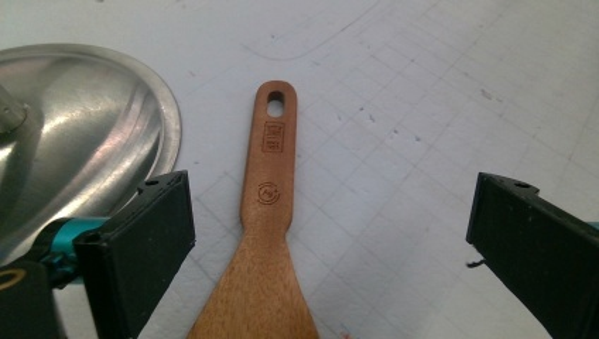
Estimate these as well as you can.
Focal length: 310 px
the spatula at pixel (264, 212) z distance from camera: 14.4 centimeters
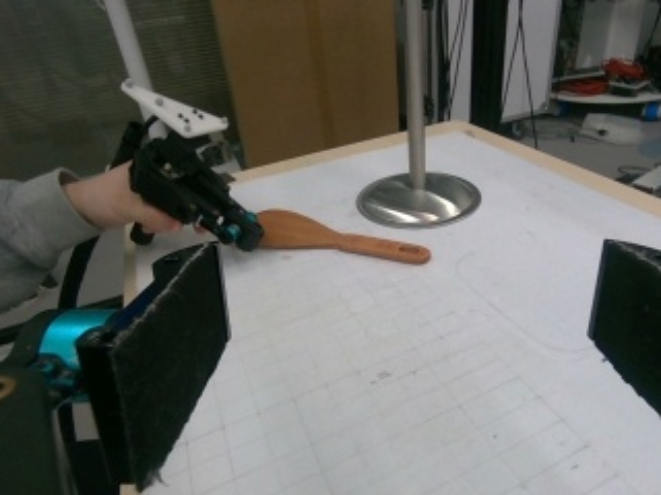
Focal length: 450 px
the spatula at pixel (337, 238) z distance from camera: 46.7 centimeters
